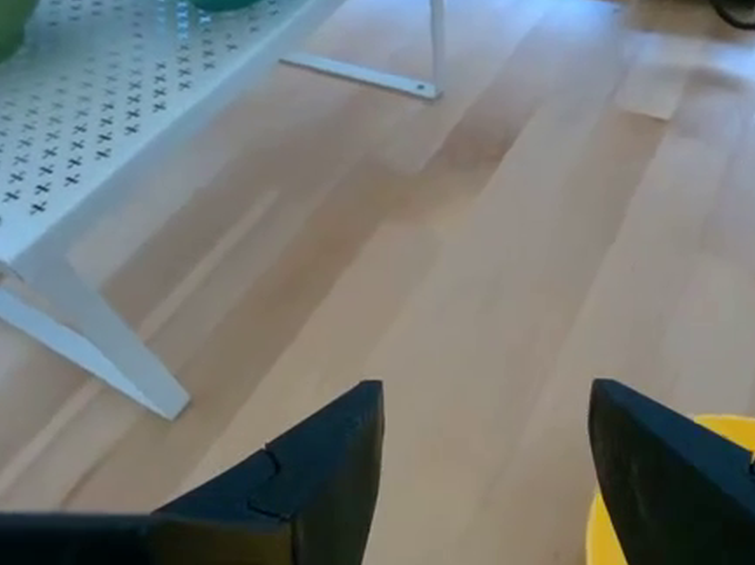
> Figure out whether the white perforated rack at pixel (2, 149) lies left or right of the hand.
left
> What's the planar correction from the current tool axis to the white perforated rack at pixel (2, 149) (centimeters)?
18.0 to the left and 4.0 up
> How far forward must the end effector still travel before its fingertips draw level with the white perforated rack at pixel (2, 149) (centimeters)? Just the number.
13.8
